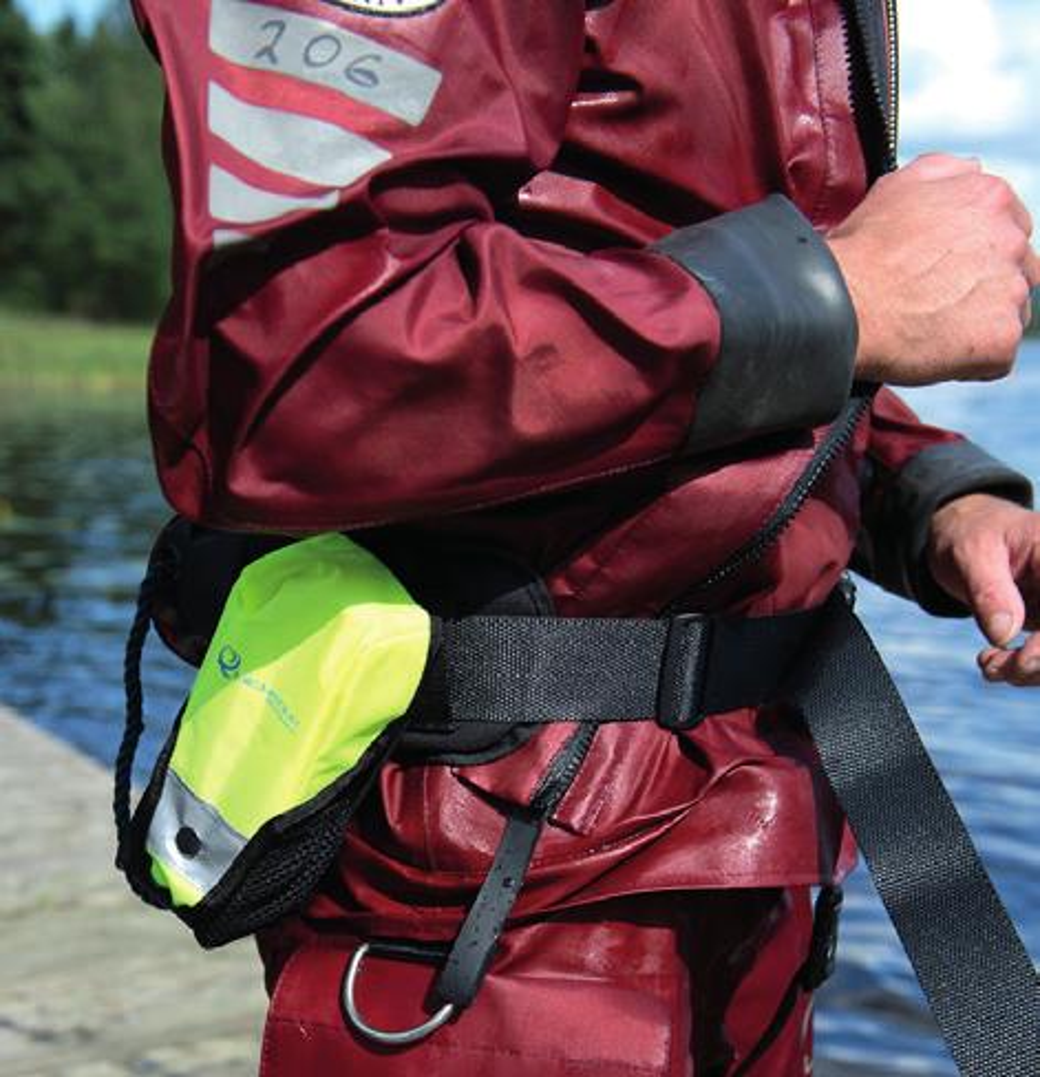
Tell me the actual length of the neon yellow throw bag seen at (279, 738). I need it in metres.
0.20 meters.

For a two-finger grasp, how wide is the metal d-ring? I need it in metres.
0.05 meters.

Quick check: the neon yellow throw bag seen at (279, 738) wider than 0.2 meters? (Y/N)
N.

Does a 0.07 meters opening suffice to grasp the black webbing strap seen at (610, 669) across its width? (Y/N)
Y.

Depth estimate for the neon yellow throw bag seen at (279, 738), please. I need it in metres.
1.24 meters.

